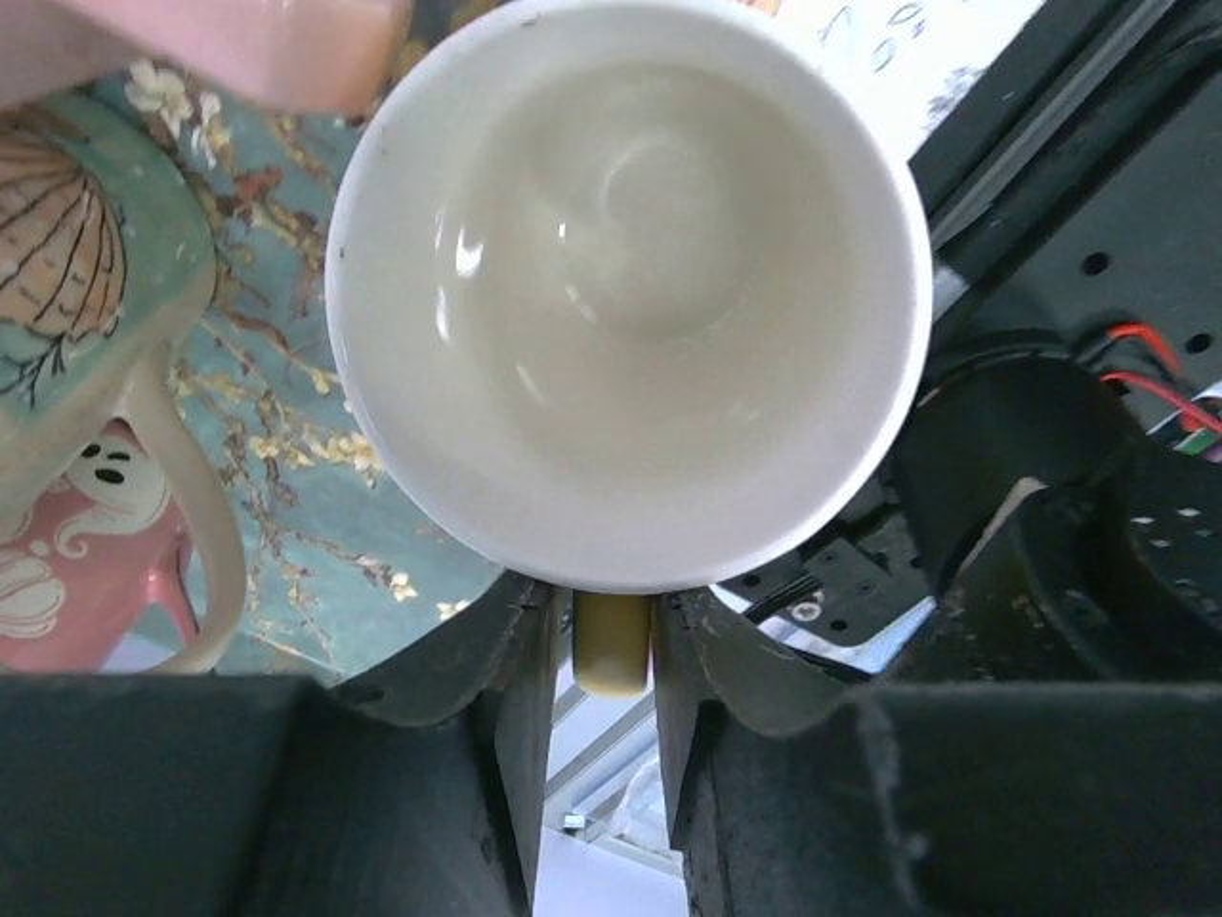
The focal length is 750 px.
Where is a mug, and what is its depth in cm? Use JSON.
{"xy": [631, 276], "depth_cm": 13.9}
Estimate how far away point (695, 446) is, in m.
0.136
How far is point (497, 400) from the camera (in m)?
0.137
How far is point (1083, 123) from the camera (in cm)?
17.6
